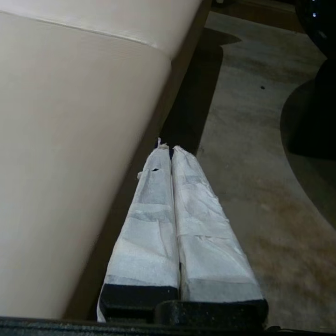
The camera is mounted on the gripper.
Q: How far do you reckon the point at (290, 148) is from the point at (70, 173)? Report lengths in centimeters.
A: 90.2
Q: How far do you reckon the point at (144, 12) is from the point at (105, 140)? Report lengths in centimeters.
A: 38.0
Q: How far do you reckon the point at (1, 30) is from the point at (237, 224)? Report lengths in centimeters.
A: 71.8
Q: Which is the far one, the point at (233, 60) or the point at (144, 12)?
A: point at (233, 60)
